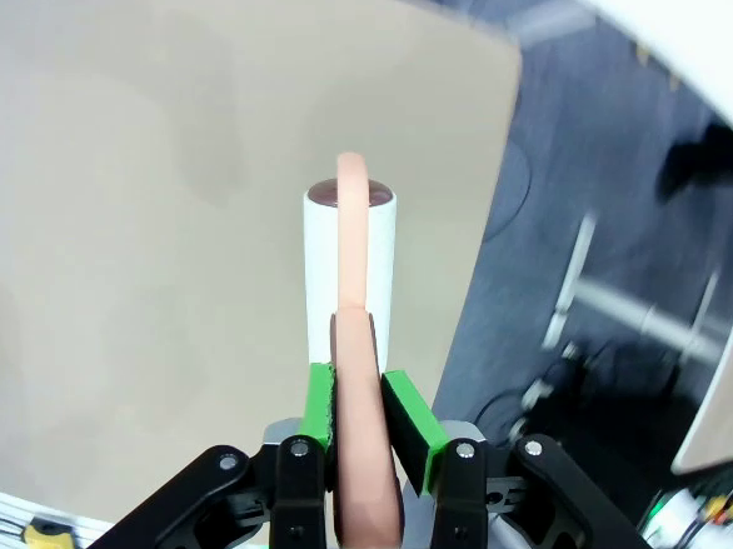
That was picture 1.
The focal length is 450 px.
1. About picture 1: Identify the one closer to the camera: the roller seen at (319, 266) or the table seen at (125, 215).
the roller
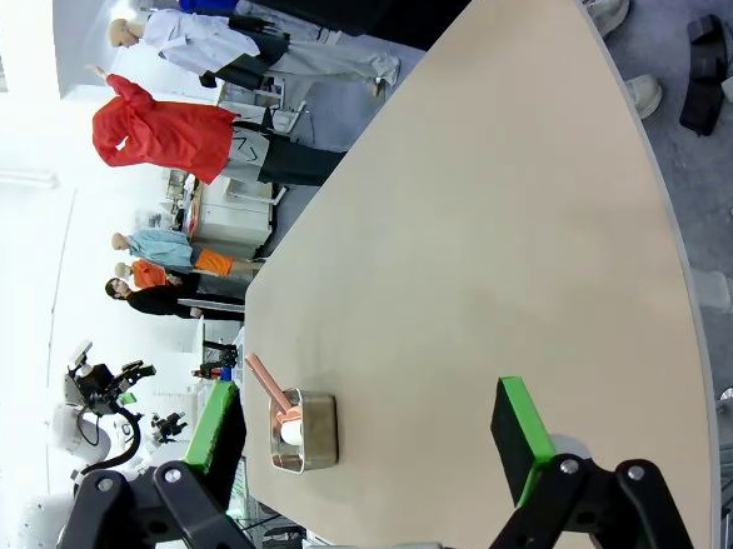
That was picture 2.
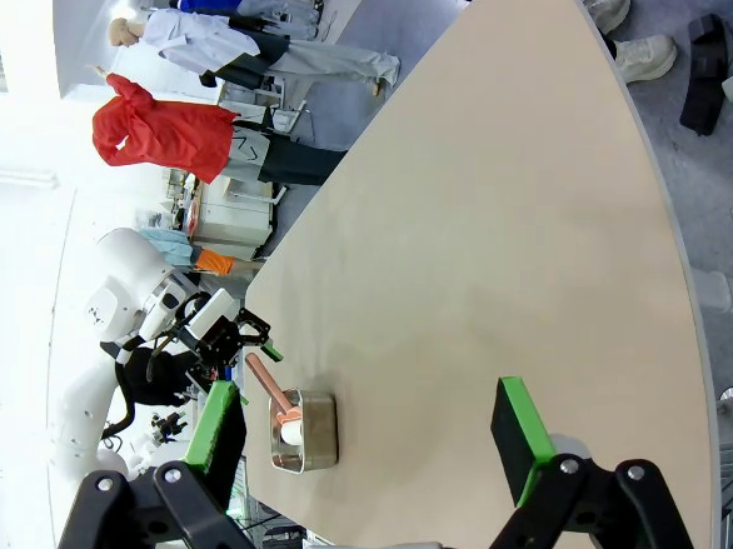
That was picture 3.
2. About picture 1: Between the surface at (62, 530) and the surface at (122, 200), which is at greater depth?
the surface at (62, 530)
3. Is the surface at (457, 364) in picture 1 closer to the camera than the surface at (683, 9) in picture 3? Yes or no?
no
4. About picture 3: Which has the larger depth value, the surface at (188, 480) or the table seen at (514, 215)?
the table seen at (514, 215)
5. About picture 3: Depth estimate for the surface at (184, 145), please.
82.8 in
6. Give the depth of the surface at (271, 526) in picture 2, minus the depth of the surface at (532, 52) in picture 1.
30.3 in
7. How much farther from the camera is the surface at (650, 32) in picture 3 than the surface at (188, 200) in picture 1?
23.6 in
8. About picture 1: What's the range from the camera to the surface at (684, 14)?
17.9 in
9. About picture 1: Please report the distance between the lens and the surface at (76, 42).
11.7 in
